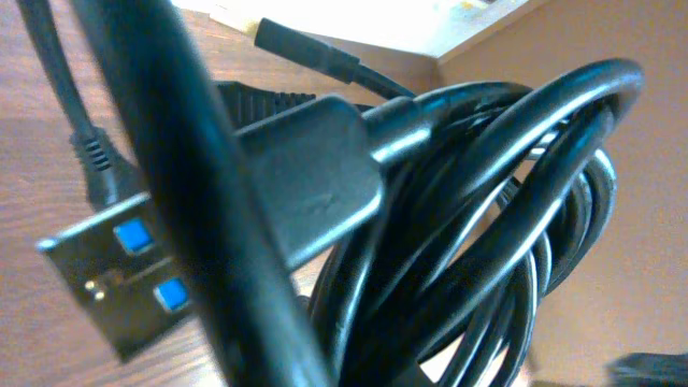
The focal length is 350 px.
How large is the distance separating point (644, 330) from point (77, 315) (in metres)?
0.899

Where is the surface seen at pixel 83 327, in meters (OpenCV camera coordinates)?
(-0.230, 0.117, 0.303)

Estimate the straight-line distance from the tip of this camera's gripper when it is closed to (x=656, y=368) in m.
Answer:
0.189

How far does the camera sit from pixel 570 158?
0.252 feet

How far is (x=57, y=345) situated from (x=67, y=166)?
0.158m

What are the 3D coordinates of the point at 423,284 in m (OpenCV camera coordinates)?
(0.017, 0.019, 0.074)

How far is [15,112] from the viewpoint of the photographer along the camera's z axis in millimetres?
309

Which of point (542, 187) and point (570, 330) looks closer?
point (542, 187)

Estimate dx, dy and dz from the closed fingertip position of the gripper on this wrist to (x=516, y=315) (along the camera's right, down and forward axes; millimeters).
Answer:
(62, 9, 27)

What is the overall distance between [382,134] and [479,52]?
0.882m

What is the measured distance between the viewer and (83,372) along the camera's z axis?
0.296 m

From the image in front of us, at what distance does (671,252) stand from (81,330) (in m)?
0.878

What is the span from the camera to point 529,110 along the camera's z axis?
7.5 cm

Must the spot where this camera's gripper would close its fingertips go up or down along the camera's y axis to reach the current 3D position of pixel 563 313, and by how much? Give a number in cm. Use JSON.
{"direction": "down", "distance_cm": 22.8}

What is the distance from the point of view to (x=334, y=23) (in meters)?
0.590

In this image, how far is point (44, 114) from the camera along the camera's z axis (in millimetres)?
322

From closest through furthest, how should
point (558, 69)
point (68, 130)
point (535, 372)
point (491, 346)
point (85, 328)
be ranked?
point (491, 346) < point (85, 328) < point (68, 130) < point (558, 69) < point (535, 372)

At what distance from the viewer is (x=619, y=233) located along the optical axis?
67.0 cm

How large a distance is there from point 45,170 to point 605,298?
92.0 centimetres

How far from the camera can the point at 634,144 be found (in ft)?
2.091

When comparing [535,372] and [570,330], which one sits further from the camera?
[535,372]

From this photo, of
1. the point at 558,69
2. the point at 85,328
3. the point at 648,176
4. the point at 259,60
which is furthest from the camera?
the point at 558,69

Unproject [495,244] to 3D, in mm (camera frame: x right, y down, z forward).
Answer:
(31, 11, 73)

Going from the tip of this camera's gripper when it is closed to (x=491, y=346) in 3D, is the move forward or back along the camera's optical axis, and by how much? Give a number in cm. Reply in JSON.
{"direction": "forward", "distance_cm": 2.6}

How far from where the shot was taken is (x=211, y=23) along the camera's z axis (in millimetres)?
464
